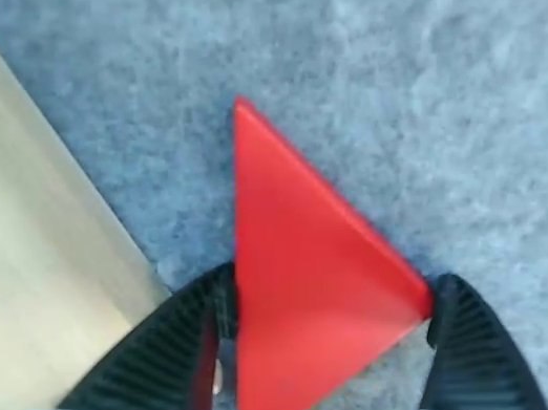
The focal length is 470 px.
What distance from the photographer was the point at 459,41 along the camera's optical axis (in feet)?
0.313

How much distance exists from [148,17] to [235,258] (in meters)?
0.056

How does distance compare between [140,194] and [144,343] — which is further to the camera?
[140,194]

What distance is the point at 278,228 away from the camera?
0.347ft

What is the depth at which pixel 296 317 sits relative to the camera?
0.114 meters

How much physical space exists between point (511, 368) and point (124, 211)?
3.51 inches

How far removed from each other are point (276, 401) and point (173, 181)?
63 millimetres

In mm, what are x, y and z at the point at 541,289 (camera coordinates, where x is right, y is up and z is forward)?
(66, -21, 116)

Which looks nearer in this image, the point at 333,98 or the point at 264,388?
the point at 333,98

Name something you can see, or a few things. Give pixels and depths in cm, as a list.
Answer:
- red triangle (304, 306): 11.3 cm

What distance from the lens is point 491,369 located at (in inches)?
3.37

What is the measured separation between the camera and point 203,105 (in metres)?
0.104

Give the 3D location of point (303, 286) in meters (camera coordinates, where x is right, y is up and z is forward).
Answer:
(0.007, -0.019, 0.111)

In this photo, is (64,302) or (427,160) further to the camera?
(64,302)

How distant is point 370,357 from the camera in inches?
4.58

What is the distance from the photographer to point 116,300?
117 millimetres

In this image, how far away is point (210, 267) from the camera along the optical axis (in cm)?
12.0

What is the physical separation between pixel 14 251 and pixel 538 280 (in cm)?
13.0
